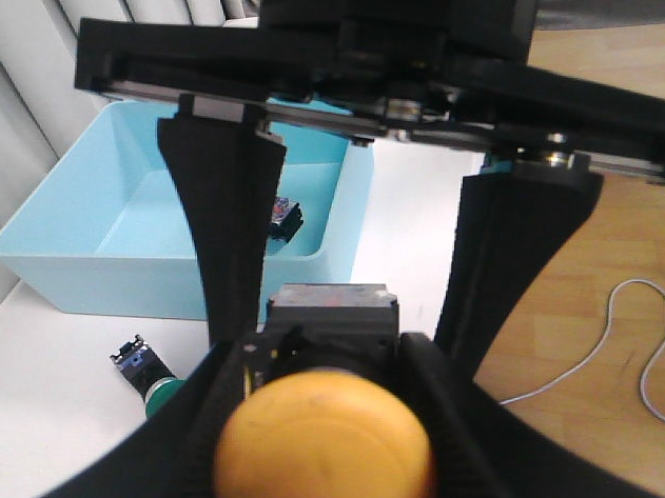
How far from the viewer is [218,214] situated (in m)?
0.150

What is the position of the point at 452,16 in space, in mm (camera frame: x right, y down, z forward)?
(25, -48, 104)

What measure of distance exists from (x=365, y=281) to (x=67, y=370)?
27.6cm

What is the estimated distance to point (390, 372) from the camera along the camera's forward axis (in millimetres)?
111

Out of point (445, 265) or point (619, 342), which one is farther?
point (619, 342)

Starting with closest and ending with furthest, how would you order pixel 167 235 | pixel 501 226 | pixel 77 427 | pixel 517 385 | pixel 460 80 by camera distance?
pixel 460 80 < pixel 501 226 < pixel 77 427 < pixel 167 235 < pixel 517 385

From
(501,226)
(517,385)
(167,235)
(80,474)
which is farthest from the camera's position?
(517,385)

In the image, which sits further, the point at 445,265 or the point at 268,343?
the point at 445,265

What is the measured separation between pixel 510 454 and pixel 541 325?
3.593ft

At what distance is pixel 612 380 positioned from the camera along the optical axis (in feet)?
3.201

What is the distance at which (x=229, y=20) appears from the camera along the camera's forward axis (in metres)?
0.872

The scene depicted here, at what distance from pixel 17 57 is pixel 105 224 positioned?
0.602ft

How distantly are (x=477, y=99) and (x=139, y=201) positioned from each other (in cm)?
54.6

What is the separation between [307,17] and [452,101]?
38 millimetres

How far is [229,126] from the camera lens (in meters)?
0.139

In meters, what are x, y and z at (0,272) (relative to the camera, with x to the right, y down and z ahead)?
(-0.339, 0.023, 0.535)

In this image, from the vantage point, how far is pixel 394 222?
500 millimetres

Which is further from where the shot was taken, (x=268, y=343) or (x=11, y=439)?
(x=11, y=439)

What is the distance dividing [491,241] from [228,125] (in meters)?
0.078

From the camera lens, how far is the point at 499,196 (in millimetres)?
137

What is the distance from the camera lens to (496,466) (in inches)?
2.69

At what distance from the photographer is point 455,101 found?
4.58 inches

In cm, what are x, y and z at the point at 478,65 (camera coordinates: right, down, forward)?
(3.0, -3.8, 10.5)
